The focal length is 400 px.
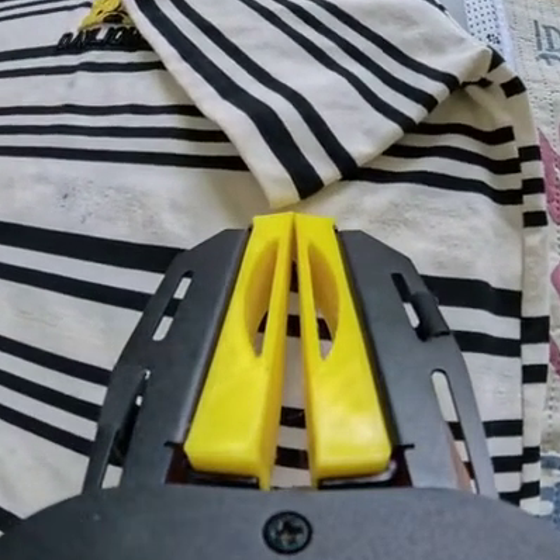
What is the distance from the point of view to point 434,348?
0.254ft

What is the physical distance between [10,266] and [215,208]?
4.68 inches

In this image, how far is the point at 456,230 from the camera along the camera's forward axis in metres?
0.17

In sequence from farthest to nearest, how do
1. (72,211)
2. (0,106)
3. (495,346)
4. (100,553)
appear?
(0,106), (72,211), (495,346), (100,553)

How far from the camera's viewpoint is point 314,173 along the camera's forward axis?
18.0 centimetres

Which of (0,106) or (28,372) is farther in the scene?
(0,106)

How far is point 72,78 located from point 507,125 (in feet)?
0.89

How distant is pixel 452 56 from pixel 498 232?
3.85 inches

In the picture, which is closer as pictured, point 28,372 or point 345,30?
point 28,372

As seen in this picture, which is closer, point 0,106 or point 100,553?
point 100,553

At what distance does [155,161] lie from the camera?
19.7 centimetres

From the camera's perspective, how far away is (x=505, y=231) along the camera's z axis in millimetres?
170

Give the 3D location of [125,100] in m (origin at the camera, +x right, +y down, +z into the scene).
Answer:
(-0.094, -0.105, 0.213)

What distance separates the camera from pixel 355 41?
0.672ft

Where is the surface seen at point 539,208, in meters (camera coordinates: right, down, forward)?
(0.129, -0.032, 0.170)

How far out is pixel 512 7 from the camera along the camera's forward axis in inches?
9.34

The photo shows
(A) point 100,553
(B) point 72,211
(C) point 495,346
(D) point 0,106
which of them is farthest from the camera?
(D) point 0,106

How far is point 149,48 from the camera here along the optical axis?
8.83 inches

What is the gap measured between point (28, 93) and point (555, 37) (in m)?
0.40

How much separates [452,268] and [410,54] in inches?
4.90

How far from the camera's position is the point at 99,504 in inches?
2.02

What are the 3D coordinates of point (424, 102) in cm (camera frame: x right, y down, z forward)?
(7.3, -8.8, 17.8)

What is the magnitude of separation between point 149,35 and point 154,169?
0.11 meters
